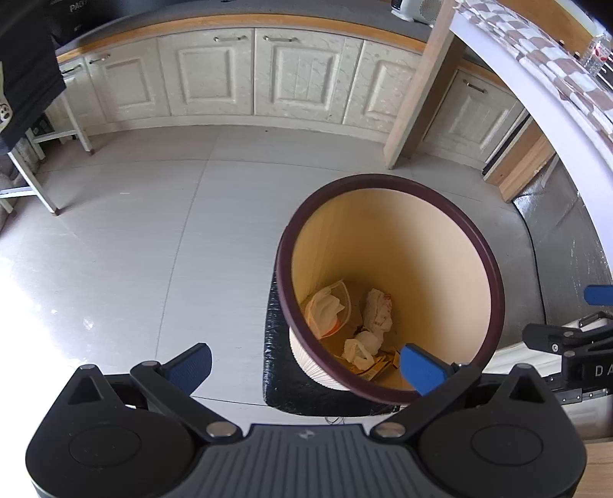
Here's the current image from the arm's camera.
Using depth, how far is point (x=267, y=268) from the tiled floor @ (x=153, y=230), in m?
Somewhere around 0.389 metres.
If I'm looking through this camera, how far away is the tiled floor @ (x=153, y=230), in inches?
I'd say 31.4 inches.
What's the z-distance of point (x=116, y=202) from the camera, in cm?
82.3 centimetres or so.
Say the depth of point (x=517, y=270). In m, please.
0.914 metres or so.
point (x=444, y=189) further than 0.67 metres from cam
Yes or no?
Yes.
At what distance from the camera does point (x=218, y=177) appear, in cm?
Approximately 89.9 centimetres.
